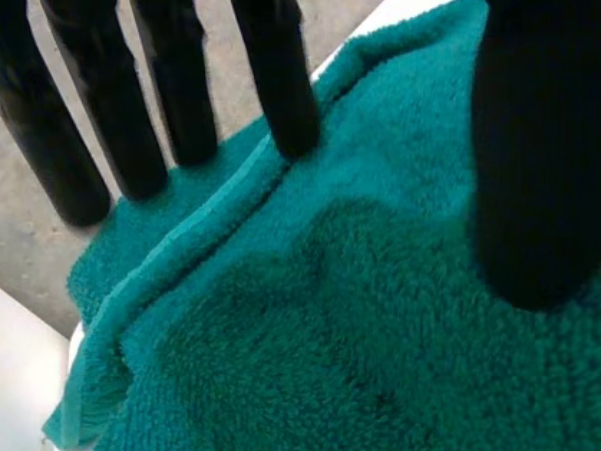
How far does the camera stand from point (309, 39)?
1.720 feet

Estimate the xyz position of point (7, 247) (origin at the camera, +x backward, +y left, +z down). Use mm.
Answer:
(-462, 249, 19)

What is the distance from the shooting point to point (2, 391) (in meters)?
0.318

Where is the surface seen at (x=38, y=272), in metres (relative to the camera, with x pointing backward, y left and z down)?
(-0.475, 0.229, 0.040)

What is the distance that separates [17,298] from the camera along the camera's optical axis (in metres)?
0.471

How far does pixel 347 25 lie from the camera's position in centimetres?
53.4

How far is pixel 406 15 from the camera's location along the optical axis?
0.448 metres

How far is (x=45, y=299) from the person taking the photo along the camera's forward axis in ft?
1.577

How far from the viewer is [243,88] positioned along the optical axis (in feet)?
1.674

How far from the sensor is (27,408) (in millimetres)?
321

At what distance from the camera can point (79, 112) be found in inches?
18.34
